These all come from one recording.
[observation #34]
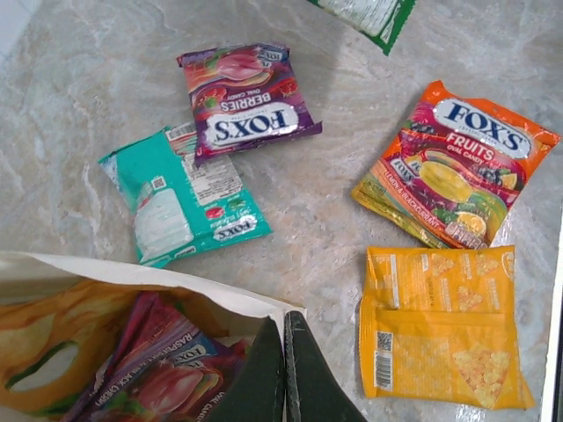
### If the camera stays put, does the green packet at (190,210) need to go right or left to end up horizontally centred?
right

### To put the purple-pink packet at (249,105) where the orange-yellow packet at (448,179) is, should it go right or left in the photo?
right

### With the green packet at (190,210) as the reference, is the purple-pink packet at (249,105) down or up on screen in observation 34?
up

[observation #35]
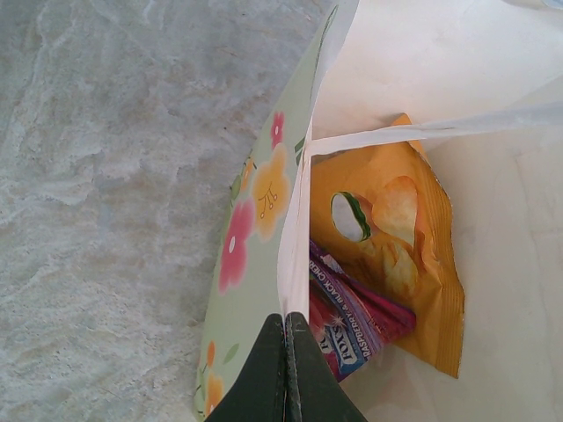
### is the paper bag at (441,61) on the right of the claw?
yes

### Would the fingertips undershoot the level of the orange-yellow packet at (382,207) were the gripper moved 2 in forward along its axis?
yes

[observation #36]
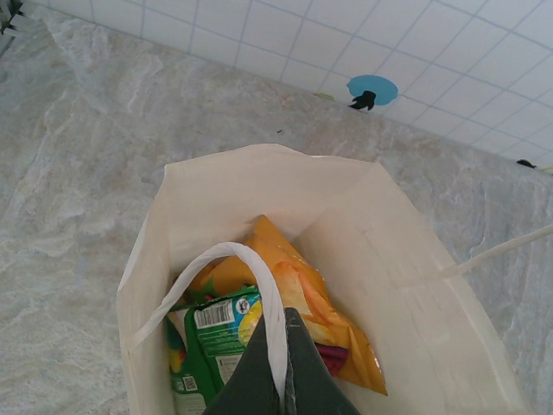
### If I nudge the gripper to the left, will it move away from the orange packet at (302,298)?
yes

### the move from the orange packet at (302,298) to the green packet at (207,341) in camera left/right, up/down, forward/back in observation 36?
left 2.9 in, then down 1.6 in, then forward 0.8 in

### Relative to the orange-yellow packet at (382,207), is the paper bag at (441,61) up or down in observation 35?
up

